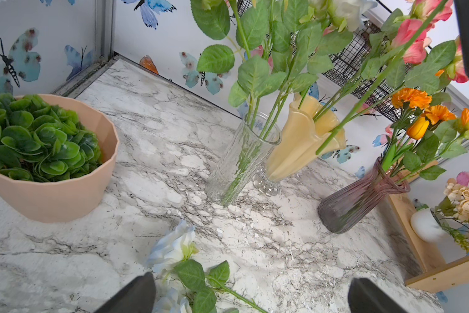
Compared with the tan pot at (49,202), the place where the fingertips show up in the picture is lower.
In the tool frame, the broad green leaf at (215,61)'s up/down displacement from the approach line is 8.0 centimeters up.
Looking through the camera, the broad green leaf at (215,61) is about 27.2 centimeters away.
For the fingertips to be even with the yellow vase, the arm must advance 32.5 centimeters.
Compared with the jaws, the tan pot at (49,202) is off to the left.
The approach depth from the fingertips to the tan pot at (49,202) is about 14.7 centimeters.
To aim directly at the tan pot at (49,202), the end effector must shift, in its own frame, down.
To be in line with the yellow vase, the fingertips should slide 10.5 centimeters right.
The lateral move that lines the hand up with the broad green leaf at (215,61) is 4.5 centimeters left.
